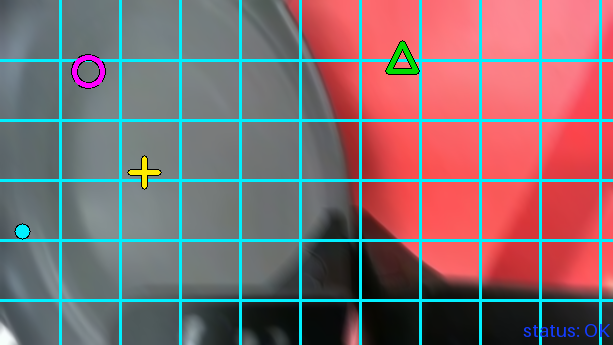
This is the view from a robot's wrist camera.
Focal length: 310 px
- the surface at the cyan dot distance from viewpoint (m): 0.18
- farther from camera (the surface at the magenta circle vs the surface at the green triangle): surface at the magenta circle
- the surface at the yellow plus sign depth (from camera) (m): 0.15
